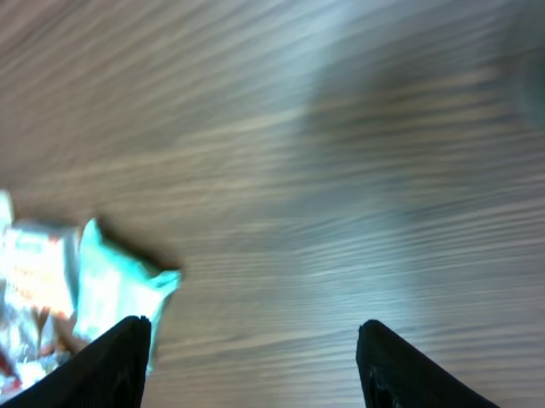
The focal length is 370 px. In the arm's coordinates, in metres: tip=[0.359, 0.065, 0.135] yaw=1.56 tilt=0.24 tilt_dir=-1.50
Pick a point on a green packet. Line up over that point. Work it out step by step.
Green packet: at (120, 292)
Going straight down, the gripper lands at: (314, 161)
Gap right in the image: about -0.133 m
Gap up in the image: about -0.108 m
Image right, in the arm's axes = (cos(yaw), sin(yaw)) = (cos(1.56), sin(1.56)) = (0.011, 1.000)
Image up, in the arm's axes = (-sin(yaw), cos(yaw)) = (-1.000, 0.011)
Move = gap right * image right + gap up * image up = -0.133 * (0.011, 1.000) + (-0.108) * (-1.000, 0.011) = (0.107, -0.134) m
Goal = tip + move = (0.359, 0.065) + (0.107, -0.134) = (0.466, -0.069) m
Distance to move = sqrt(0.107^2 + (-0.134)^2) = 0.171 m
Already lined up (within 0.02 m)? 0.171 >= 0.02, so no
